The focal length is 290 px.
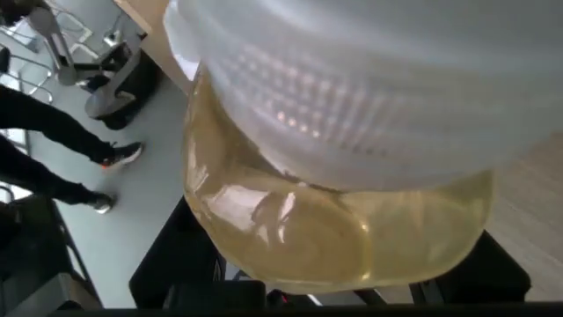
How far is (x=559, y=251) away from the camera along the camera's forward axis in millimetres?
256

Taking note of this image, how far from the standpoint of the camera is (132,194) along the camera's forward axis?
1.61 metres

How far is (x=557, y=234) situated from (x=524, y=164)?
0.07 metres

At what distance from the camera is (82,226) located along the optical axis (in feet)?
5.47

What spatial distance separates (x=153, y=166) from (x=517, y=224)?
1.66 m

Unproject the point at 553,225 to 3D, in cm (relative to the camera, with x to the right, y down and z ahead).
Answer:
(25.7, 6.3, 26.5)

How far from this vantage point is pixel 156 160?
1.65m

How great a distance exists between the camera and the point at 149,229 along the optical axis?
1439mm

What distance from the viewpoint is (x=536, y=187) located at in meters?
0.28

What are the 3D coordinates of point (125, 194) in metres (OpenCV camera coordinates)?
(-0.884, 0.204, 1.633)

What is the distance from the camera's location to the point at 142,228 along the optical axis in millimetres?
1460

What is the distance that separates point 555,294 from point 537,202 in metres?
0.08

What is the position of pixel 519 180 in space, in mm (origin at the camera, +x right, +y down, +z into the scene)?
(248, 23, 293)

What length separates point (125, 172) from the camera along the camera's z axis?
1722 mm

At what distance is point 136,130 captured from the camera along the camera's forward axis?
1.86 m
